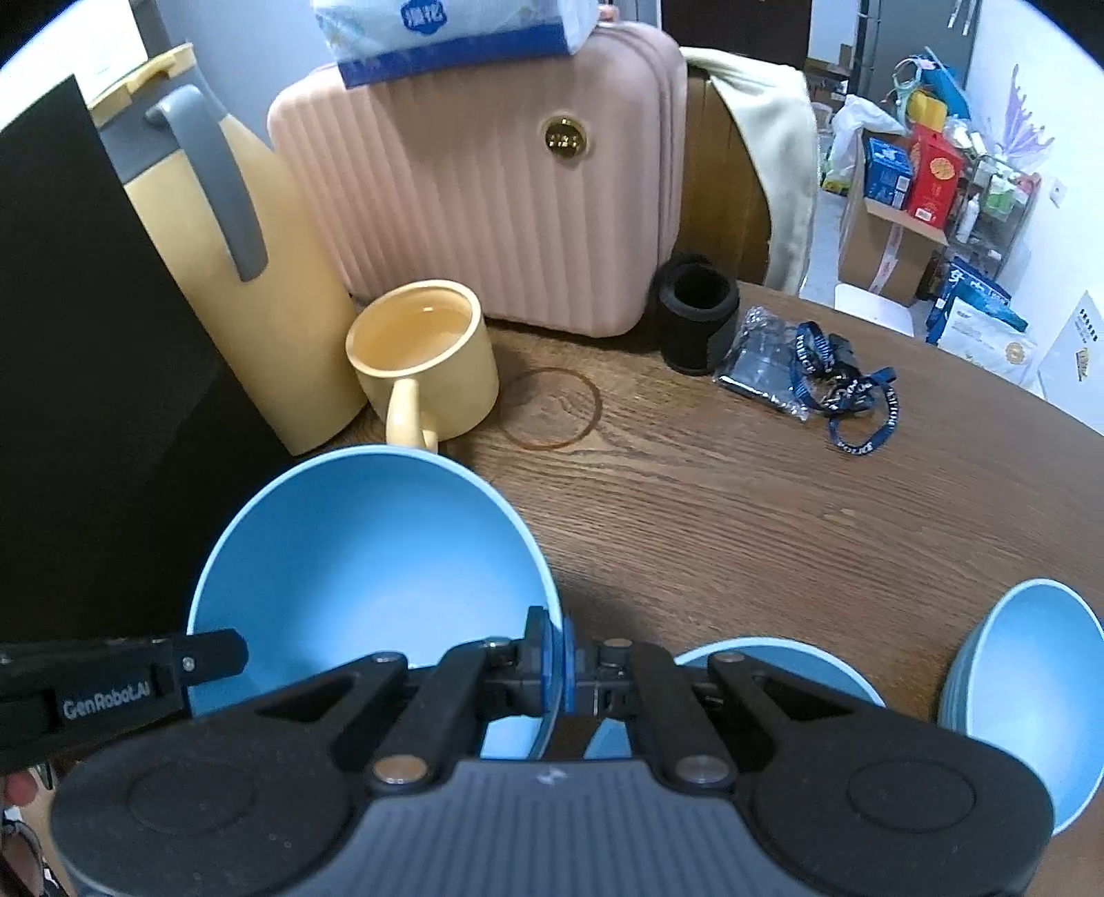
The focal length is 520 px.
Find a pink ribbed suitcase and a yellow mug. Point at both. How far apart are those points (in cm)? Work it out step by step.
Pink ribbed suitcase: pixel (427, 176), depth ~ 29.6 cm
Yellow mug: pixel (435, 337), depth ~ 36.4 cm
Difference in the image plane ~ 10.2 cm
Depth difference = 36.4 - 29.6 = 6.8 cm
Distance = sqrt(difference in the image plane**2 + depth difference**2) = sqrt(10.2**2 + 6.8**2) = 12.3 cm
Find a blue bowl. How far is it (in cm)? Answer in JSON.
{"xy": [366, 549], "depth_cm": 19.9}
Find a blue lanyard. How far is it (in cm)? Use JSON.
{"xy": [818, 356], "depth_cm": 35.6}
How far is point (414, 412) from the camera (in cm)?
29.6
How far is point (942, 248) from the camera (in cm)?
126.2
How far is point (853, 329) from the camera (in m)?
0.39
